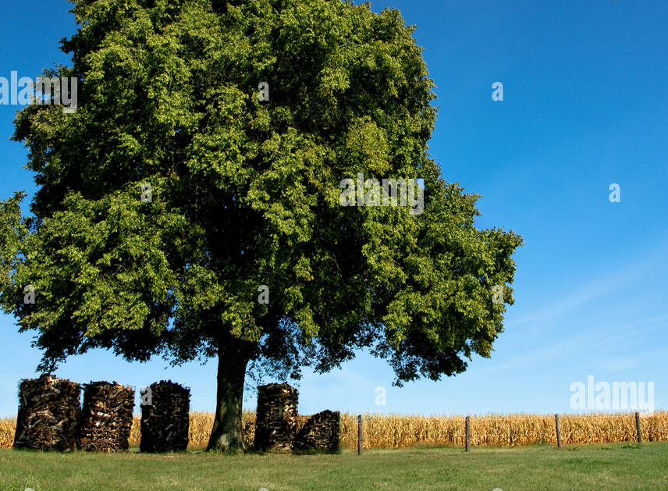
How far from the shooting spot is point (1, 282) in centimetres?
2657

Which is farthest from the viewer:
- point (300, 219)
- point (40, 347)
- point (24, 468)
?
point (40, 347)

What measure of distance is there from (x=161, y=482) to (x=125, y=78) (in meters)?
15.4

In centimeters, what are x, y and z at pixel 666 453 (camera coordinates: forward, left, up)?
(2920, -1483, -932)

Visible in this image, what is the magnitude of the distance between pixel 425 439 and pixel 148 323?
2433cm

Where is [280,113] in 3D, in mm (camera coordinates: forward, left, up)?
(26813, 2106, 5256)

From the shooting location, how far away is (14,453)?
22474mm

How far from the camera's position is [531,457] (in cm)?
2859

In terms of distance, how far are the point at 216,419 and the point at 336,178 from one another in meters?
12.2

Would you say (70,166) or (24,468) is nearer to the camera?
(24,468)

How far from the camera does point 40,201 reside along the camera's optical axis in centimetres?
3106

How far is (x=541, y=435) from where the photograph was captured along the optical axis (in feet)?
153

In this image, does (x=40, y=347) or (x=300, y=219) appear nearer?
(x=300, y=219)

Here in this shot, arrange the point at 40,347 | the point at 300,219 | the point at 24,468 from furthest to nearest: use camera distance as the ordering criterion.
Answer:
the point at 40,347 > the point at 300,219 > the point at 24,468

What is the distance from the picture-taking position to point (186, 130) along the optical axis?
85.4 feet

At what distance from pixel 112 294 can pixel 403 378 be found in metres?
14.7

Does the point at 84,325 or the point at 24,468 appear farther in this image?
the point at 84,325

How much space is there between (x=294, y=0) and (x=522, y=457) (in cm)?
2180

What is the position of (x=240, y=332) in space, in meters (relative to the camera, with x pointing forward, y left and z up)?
(26.12, 3.54, -3.34)

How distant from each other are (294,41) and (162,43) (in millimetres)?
4949

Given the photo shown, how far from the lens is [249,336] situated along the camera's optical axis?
85.2ft

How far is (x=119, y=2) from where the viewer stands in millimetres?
27970

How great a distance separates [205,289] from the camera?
86.8 ft
